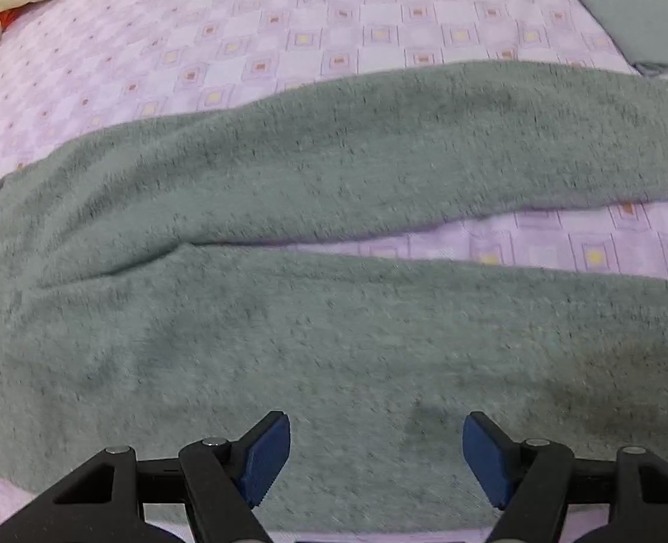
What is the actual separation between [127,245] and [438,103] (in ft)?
0.839

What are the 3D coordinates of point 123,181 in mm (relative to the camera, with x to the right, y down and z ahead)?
(-175, -78, 334)

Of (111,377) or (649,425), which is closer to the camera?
(649,425)

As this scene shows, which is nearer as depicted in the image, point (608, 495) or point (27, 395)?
point (608, 495)

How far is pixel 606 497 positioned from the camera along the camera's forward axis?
0.080 metres

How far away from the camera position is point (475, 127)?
314 mm

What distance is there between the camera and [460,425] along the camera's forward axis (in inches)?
9.34

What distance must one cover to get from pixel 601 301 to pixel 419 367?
12.5cm

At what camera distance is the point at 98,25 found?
0.531 meters

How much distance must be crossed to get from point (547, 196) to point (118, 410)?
340mm

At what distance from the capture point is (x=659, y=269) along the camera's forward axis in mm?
250

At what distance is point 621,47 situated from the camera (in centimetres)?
33.5

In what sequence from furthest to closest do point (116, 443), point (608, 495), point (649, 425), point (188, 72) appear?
point (188, 72) > point (116, 443) > point (649, 425) > point (608, 495)

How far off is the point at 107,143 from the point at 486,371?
1.236 ft

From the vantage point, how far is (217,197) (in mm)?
316

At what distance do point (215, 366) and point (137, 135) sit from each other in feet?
0.761

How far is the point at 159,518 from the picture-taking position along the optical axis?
24.5cm

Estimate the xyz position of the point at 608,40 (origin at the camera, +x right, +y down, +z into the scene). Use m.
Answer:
(0.267, -0.248, 0.344)

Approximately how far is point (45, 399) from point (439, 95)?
38.9 centimetres

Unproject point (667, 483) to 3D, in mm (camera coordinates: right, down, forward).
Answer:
(71, 44, 67)

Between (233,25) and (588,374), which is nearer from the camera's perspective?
(588,374)

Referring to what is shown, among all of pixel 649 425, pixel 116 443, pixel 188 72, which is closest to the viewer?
pixel 649 425

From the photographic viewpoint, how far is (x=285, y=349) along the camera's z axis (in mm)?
276
